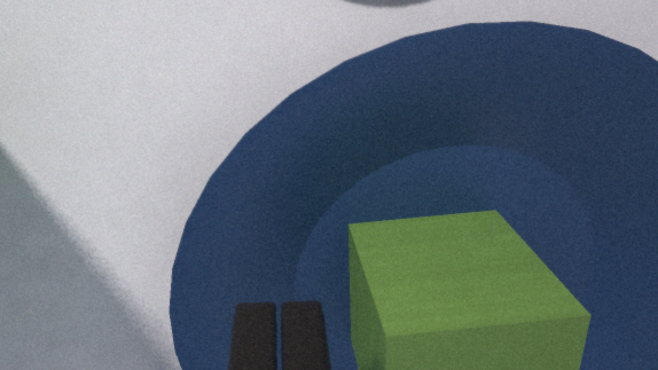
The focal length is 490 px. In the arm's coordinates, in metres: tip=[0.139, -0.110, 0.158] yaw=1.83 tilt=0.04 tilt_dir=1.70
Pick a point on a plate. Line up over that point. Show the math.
Plate: pixel (431, 154)
Going straight down, the gripper lands at: (269, 182)
Gap right in the picture ≈ 0.057 m
Gap up in the picture ≈ 0.004 m
Picture right, in the arm's axes = (cos(yaw), sin(yaw)) = (cos(1.83), sin(1.83)) = (-0.256, 0.967)
Picture up, in the arm's axes = (-sin(yaw), cos(yaw)) = (-0.967, -0.256)
Move = gap right × picture right + gap up × picture up = 0.057 × (-0.256, 0.967) + 0.004 × (-0.967, -0.256) = (-0.018, 0.054) m
Goal = tip + move = (0.139, -0.110) + (-0.018, 0.054) = (0.121, -0.056) m
Length of the move = √((-0.018)² + 0.054²) = 0.057 m
Lined up before moving (within 0.02 m)? 0.057 ≥ 0.02, so no
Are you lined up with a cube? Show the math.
Cube: pixel (460, 320)
Going straight down, the gripper lands at: (269, 182)
Gap right in the picture ≈ 0.049 m
Gap up in the picture ≈ -0.022 m
Picture right, in the arm's axes = (cos(yaw), sin(yaw)) = (cos(1.83), sin(1.83)) = (-0.256, 0.967)
Picture up, in the arm's axes = (-sin(yaw), cos(yaw)) = (-0.967, -0.256)
Move = gap right × picture right + gap up × picture up = 0.049 × (-0.256, 0.967) + (-0.022) × (-0.967, -0.256) = (0.009, 0.053) m
Goal = tip + move = (0.139, -0.110) + (0.009, 0.053) = (0.148, -0.057) m
Length of the move = √(0.009² + 0.053²) = 0.054 m
Lined up (within 0.02 m)? 0.054 ≥ 0.02, so no
